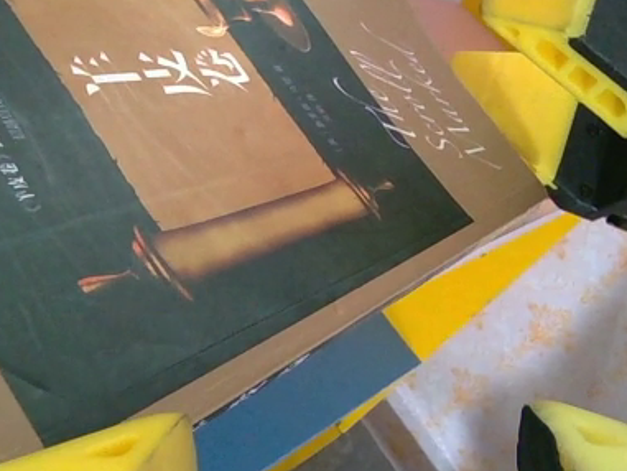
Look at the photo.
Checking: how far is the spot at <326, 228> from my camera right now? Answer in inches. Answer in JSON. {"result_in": 6.3}
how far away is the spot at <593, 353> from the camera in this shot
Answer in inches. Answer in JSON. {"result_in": 24.4}
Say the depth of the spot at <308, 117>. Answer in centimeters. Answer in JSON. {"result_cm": 17.9}
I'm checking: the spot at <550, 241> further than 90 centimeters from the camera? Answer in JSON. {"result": false}
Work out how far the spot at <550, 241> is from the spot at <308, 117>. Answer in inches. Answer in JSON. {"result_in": 15.4}
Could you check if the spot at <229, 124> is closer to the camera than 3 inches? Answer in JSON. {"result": false}
